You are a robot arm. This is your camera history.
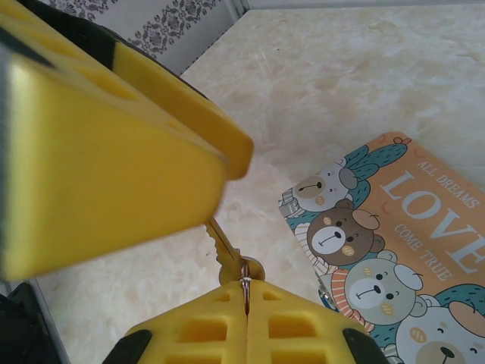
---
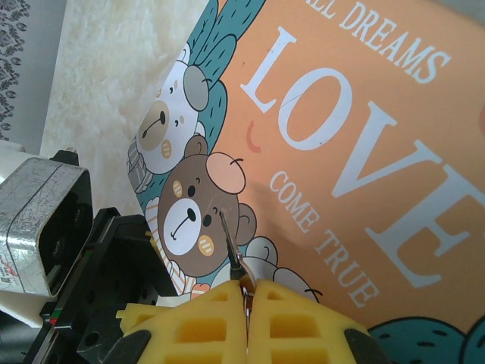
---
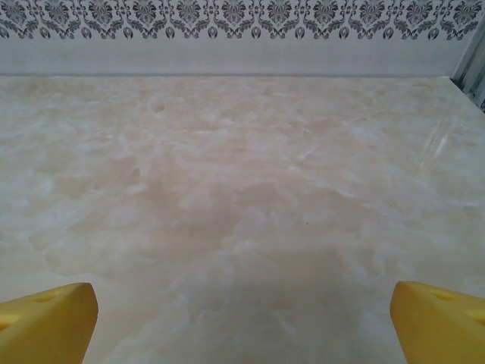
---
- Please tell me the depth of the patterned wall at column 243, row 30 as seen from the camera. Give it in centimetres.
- 40.7 cm
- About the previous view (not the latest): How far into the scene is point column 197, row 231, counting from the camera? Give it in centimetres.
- 11.6 cm
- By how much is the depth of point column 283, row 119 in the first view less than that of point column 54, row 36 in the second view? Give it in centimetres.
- 10.3 cm
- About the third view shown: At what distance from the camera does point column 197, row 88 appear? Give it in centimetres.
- 37.9 cm
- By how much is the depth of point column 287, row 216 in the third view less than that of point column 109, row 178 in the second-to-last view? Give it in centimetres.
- 10.3 cm
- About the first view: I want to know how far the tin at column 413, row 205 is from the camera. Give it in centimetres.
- 22.1 cm
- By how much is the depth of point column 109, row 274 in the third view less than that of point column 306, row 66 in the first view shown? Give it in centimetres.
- 30.1 cm
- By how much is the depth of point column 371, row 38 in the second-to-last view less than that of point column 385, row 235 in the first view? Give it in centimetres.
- 13.9 cm
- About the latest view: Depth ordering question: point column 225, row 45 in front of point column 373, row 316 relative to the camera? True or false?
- false
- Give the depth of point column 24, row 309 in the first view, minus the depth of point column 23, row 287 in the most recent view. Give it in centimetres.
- 21.8 cm
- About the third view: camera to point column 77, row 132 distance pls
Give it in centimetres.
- 31.5 cm
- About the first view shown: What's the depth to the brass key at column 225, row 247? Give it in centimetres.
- 12.5 cm
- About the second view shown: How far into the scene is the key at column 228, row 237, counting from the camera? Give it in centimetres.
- 10.5 cm
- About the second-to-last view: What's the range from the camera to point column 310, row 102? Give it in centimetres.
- 8.7 cm
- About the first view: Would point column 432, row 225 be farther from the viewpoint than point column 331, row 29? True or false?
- false
